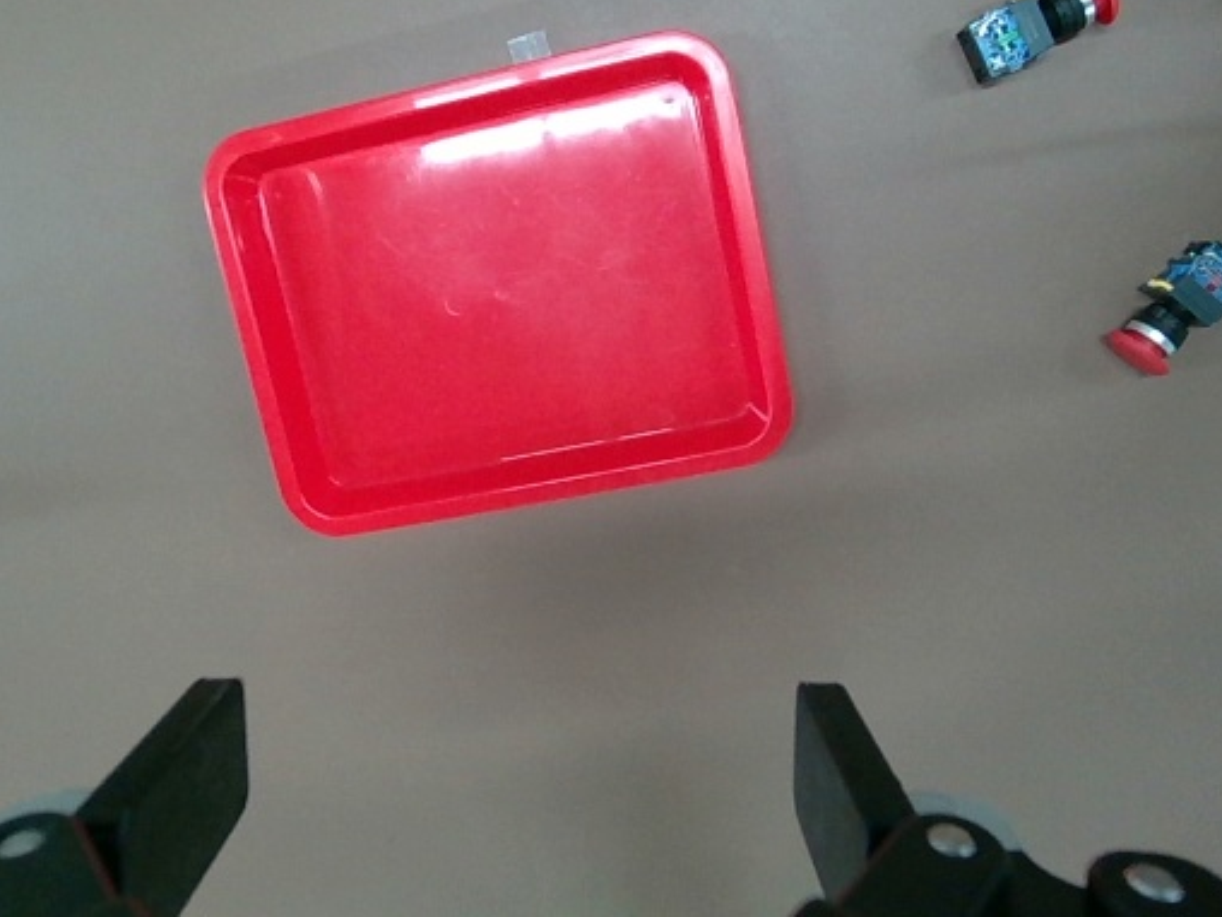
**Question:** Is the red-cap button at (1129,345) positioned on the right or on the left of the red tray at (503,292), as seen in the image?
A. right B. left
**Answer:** A. right

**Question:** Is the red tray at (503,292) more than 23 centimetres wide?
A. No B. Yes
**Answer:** B. Yes

